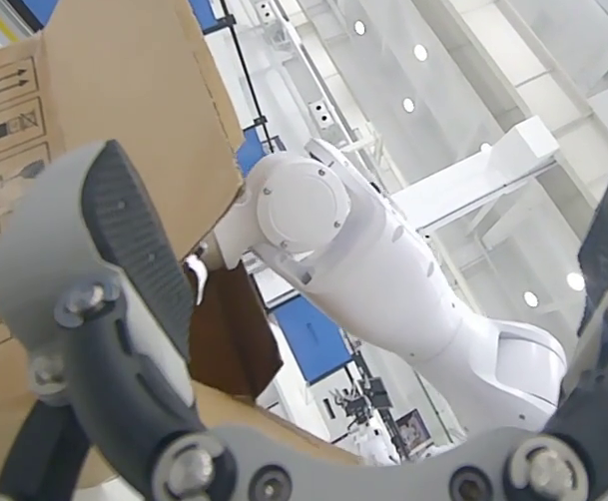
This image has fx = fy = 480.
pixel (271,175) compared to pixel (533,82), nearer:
pixel (271,175)
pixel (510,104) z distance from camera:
702.2cm
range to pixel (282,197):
38.2cm
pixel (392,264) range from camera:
40.8cm
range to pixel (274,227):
38.6cm
